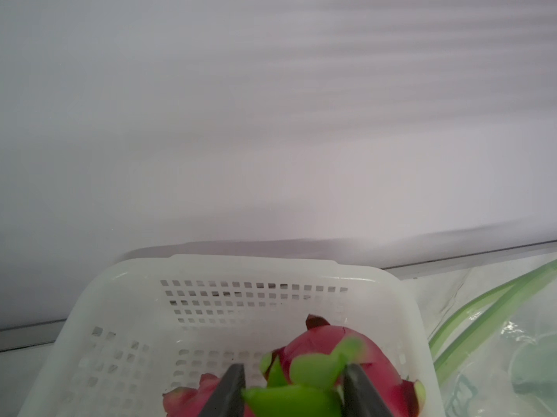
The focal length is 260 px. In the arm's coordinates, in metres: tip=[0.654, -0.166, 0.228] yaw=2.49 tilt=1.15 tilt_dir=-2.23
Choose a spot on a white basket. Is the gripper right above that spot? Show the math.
White basket: pixel (183, 315)
Where the gripper would land: (298, 378)
Gap right in the picture ~ -0.110 m
Gap up in the picture ~ 0.081 m
Picture right, in the arm's axes = (cos(yaw), sin(yaw)) = (cos(2.49), sin(2.49)) = (-0.795, 0.606)
Picture up, in the arm's axes = (-sin(yaw), cos(yaw)) = (-0.606, -0.795)
Move = gap right * picture right + gap up * picture up = -0.110 * (-0.795, 0.606) + 0.081 * (-0.606, -0.795) = (0.038, -0.131) m
Target = tip + move = (0.654, -0.166) + (0.038, -0.131) = (0.692, -0.297) m
Length of the move = sqrt(0.038**2 + (-0.131)**2) = 0.136 m
Lined up (within 0.02 m)? 0.136 >= 0.02, so no
